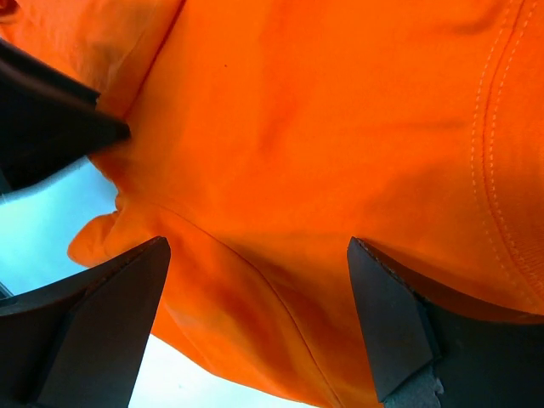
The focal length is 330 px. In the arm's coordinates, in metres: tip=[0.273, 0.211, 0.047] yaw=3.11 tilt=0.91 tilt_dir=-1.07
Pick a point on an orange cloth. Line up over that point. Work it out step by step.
Orange cloth: pixel (323, 127)
Where the gripper would land: (285, 236)
Error right in the image ≈ 0.016 m
Error up in the image ≈ 0.054 m
Image right, in the arm's axes = (cos(yaw), sin(yaw)) = (cos(3.11), sin(3.11)) = (-1.000, 0.032)
Image up, in the arm's axes = (-sin(yaw), cos(yaw)) = (-0.032, -1.000)
Move = error right × image right + error up × image up = 0.016 × (-1.000, 0.032) + 0.054 × (-0.032, -1.000) = (-0.018, -0.053) m
New position = tip + move = (0.273, 0.211) + (-0.018, -0.053) = (0.255, 0.158) m
Length of the move = √((-0.018)² + (-0.053)²) = 0.056 m
Lined up before moving (within 0.02 m)? 0.056 ≥ 0.02, so no
